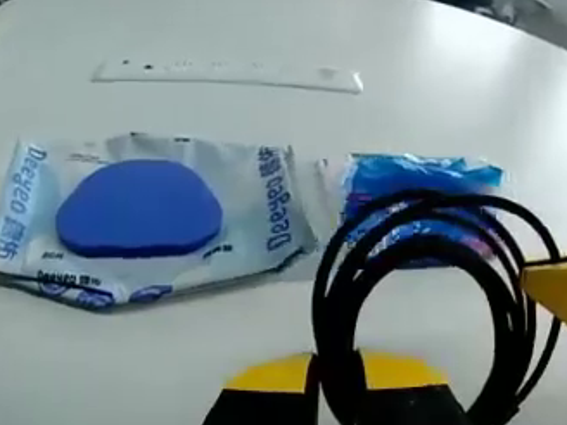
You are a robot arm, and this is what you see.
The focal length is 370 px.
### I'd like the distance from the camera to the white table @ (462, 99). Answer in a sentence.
Looking through the camera, the white table @ (462, 99) is about 16.2 inches away.

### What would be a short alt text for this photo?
Gripper holding a coiled cable over a tabletop

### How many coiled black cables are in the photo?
One

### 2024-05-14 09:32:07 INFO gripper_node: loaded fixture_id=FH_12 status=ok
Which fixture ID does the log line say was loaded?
FH_12

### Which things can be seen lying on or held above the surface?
White strip, wipes packet, blue packet, black cable

